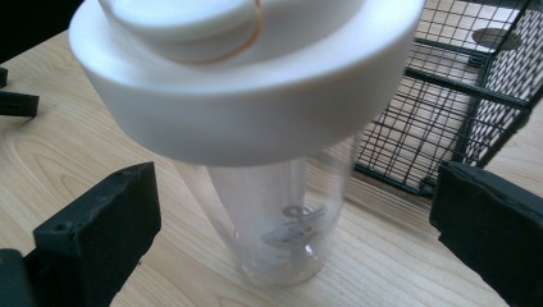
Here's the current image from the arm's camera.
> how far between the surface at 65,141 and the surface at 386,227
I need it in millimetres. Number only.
305
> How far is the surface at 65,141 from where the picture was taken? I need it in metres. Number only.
0.277
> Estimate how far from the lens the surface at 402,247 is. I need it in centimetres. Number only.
18.6
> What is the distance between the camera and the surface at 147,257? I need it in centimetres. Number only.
19.6
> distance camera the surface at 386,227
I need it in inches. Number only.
7.7
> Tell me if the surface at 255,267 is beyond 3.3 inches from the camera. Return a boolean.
true
